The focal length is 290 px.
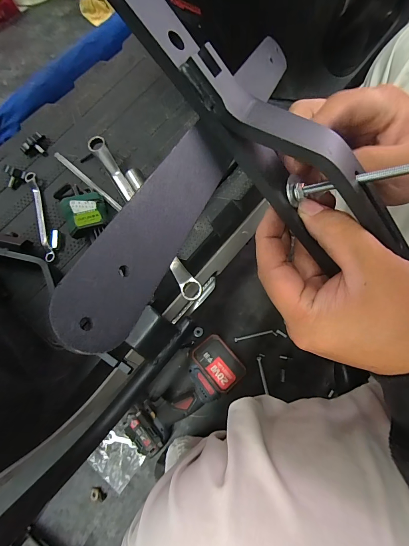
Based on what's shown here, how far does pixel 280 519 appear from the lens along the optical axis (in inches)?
6.00

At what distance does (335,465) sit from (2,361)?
29.0 centimetres

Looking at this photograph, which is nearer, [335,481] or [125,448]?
[335,481]

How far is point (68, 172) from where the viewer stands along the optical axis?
411 mm

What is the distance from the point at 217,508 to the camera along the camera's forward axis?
0.153 metres

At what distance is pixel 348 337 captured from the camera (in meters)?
0.161

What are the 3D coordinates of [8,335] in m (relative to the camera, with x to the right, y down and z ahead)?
(-0.204, 0.065, 0.298)

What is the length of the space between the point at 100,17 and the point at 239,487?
141.3 centimetres

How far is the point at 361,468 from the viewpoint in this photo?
19.7 cm

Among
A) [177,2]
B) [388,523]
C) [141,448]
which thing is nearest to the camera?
[388,523]

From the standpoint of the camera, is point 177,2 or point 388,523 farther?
point 177,2

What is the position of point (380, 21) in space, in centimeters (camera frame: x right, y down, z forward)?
(23.2, -33.0, 37.6)

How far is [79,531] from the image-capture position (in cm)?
57.1

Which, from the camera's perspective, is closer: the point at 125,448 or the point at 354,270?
the point at 354,270

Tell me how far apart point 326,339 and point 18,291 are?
36.8cm

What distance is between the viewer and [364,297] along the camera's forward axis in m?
0.161

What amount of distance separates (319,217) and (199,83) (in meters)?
0.105

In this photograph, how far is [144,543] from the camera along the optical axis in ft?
0.509

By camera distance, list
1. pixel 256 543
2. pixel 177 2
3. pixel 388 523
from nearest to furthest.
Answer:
pixel 256 543, pixel 388 523, pixel 177 2

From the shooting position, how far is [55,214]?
15.68 inches

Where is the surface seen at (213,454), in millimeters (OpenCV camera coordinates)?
(6, 121, 192)

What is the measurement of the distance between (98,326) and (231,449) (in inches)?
5.45

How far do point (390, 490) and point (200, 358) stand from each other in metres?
0.436
